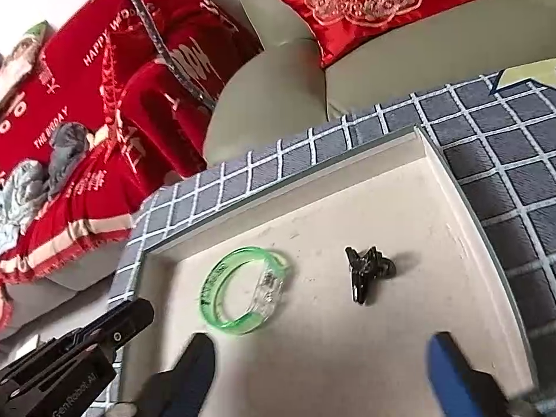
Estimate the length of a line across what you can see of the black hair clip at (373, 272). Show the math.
True span ≈ 3.2 cm
Opposite edges: (350, 276), (396, 269)
Span in pixels = √((396 - 350)² + (276 - 269)²) = 47 px
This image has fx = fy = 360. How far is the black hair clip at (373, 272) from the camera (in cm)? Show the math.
Depth = focal length · true span / span in pixels = 360 · 3.2 / 47 = 24.5 cm
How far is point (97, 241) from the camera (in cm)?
100.4
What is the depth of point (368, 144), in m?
0.277
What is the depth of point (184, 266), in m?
0.347
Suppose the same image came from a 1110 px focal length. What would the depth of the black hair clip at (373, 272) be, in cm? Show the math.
Depth = focal length · true span / span in pixels = 1110 · 3.2 / 47 = 75.6 cm
